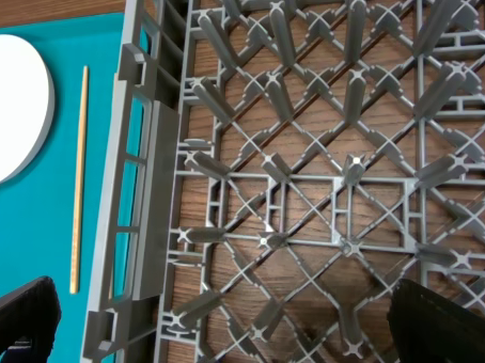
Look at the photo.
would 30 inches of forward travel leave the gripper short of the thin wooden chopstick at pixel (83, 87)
no
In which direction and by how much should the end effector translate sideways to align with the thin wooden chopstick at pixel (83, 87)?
15.4 centimeters to the left or so.
